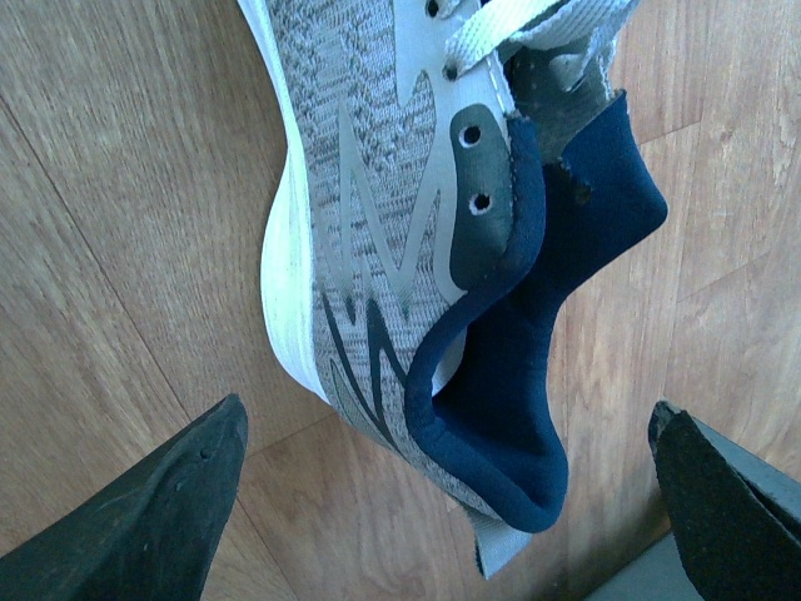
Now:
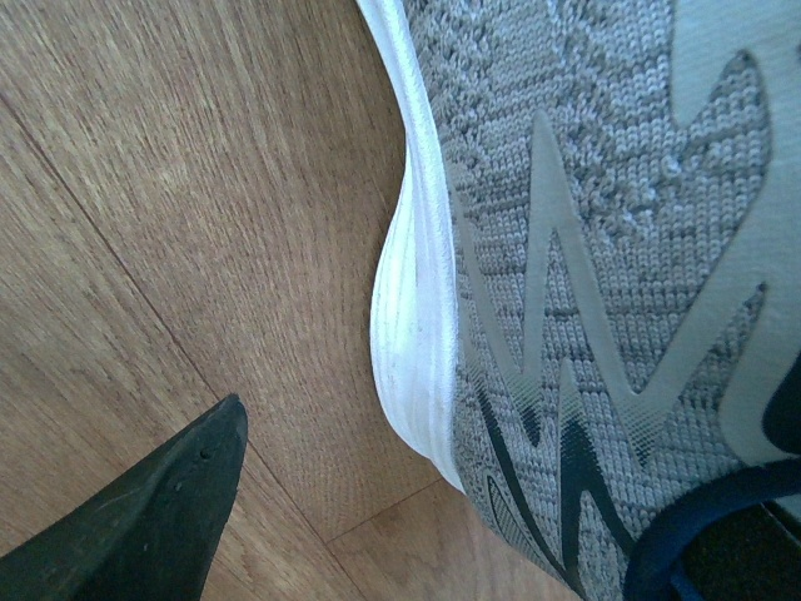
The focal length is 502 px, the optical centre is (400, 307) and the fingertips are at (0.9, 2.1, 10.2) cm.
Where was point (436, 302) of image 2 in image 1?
[299, 237]
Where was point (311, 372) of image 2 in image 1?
[212, 309]
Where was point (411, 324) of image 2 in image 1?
[286, 263]
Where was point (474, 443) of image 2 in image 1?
[322, 337]
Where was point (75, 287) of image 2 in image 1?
[24, 217]
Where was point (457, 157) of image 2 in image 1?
[302, 129]
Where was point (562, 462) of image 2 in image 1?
[368, 331]
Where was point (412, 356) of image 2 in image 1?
[287, 287]
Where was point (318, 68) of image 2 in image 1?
[224, 73]
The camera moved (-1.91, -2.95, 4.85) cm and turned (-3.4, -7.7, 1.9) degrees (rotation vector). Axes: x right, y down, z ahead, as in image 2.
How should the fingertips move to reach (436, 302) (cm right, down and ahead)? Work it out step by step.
Match in image 1: (299, 237)
Lens distortion: small
Corrected for the turn = (299, 237) rotated by (3.4, 7.7, -1.9) degrees = (364, 210)
Shift in y = 210 - 302 = -92 px
Pixels from centre = 210 - 307 = -97 px
Depth = (focal length * move down - pixels from centre * move ahead) / shift = (502 * (-2.95) - (-97) * 4.85) / (-92) = (-1480.9 - (-470.45)) / (-92) = -1010.45 / (-92) = 11.0 cm
Right of the camera = (x - centre x) * depth / focal length = (436 - 400) * 11.0 / 502 = 0.8 cm
Down from the camera = (y - centre y) * depth / focal length = (302 - 307) * 11.0 / 502 = -0.1 cm
From the fingertips = (right, down, depth) - fingertips = (0.8, -0.1, 11.0) - (0.9, 2.1, 10.2) = (-0.1, -2.2, 0.8) cm
Would closing now pinch that exact spot? no
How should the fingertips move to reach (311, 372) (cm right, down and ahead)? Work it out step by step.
Match in image 1: (212, 309)
Lens distortion: small
Corrected for the turn = (212, 309) rotated by (3.4, 7.7, -1.9) degrees = (285, 285)
Shift in y = 285 - 372 = -87 px
Pixels from centre = 285 - 307 = -22 px
Depth = (focal length * move down - pixels from centre * move ahead) / shift = (502 * (-2.95) - (-22) * 4.85) / (-87) = (-1480.9 - (-106.7)) / (-87) = -1374.2 / (-87) = 15.8 cm
Right of the camera = (x - centre x) * depth / focal length = (311 - 400) * 15.8 / 502 = -2.8 cm
Down from the camera = (y - centre y) * depth / focal length = (372 - 307) * 15.8 / 502 = 2.0 cm
From the fingertips = (right, down, depth) - fingertips = (-2.8, 2.0, 15.8) - (0.9, 2.1, 10.2) = (-3.7, -0.1, 5.6) cm
Would closing now pinch that exact spot? no
